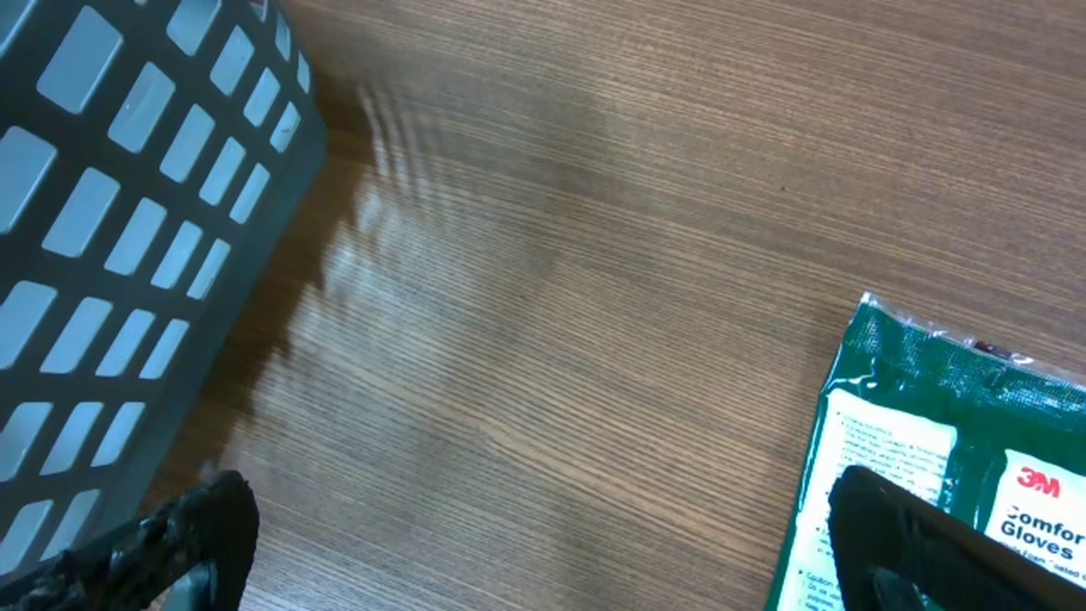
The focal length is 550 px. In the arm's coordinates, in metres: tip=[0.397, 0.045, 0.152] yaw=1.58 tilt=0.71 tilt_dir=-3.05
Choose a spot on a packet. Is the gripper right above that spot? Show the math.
Packet: at (947, 413)
Spot straight below the gripper: (565, 469)
Error right in the picture ~ 0.163 m
Error up in the picture ~ 0.024 m
Picture right, in the arm's axes = (cos(yaw), sin(yaw)) = (cos(1.58), sin(1.58)) = (-0.009, 1.000)
Picture up, in the arm's axes = (-sin(yaw), cos(yaw)) = (-1.000, -0.009)
Move = error right * picture right + error up * picture up = 0.163 * (-0.009, 1.000) + 0.024 * (-1.000, -0.009) = (-0.025, 0.163) m
Target = tip + move = (0.397, 0.045) + (-0.025, 0.163) = (0.372, 0.208) m
Length of the move = sqrt((-0.025)**2 + 0.163**2) = 0.165 m
Lined up (within 0.02 m)? 0.165 >= 0.02, so no
